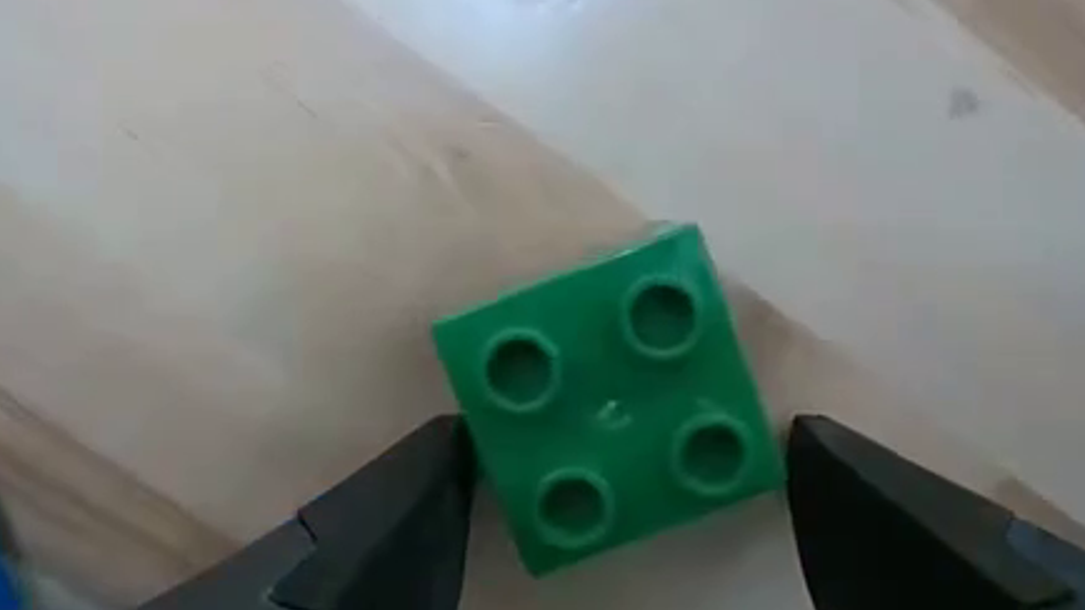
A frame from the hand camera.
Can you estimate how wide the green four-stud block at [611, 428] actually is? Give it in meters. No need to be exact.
0.03 meters.
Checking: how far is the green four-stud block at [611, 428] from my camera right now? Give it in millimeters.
96 millimeters.
